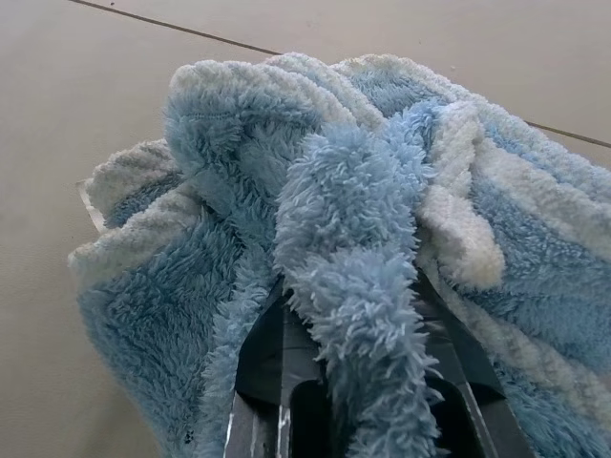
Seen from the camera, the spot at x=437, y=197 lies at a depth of 3.3 in.
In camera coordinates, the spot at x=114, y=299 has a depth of 3.1 in.
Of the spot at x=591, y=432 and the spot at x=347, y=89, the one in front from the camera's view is the spot at x=591, y=432.
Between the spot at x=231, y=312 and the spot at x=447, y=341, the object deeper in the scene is the spot at x=231, y=312.
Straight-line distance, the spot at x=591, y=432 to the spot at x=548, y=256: 1.4 in.
